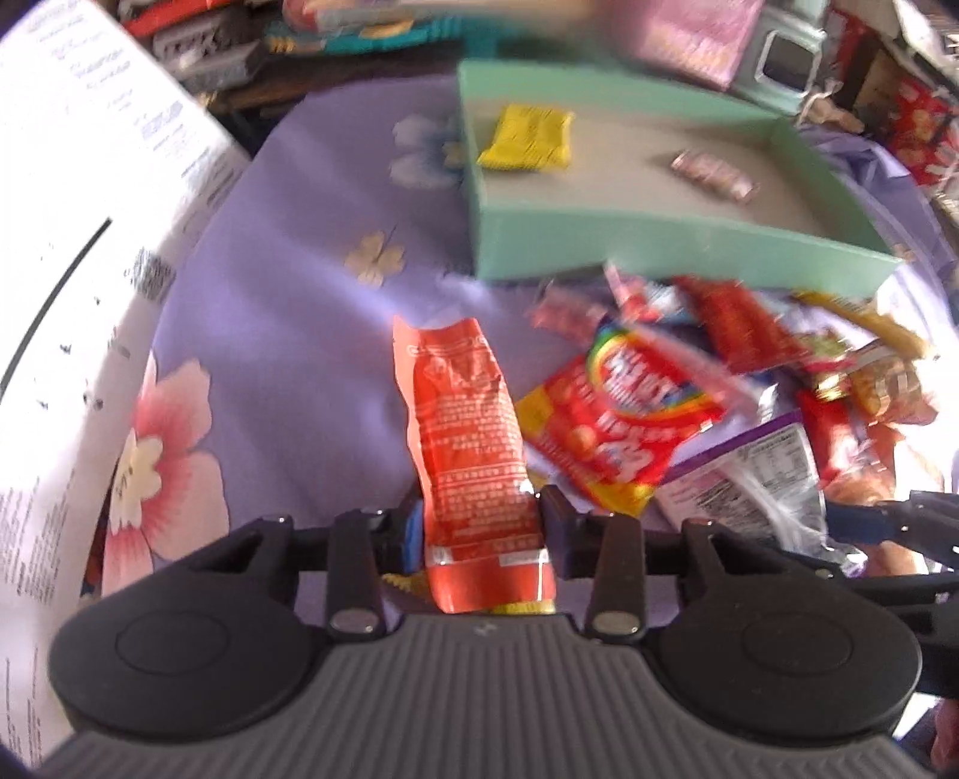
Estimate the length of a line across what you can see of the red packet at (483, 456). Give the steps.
True size ≈ 3.7 cm
Edges: (417, 467), (522, 450)
Size in pixels = √((522 - 417)² + (467 - 450)²) = 106 px
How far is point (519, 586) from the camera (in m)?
0.132
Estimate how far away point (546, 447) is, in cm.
21.3
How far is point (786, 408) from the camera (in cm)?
23.3
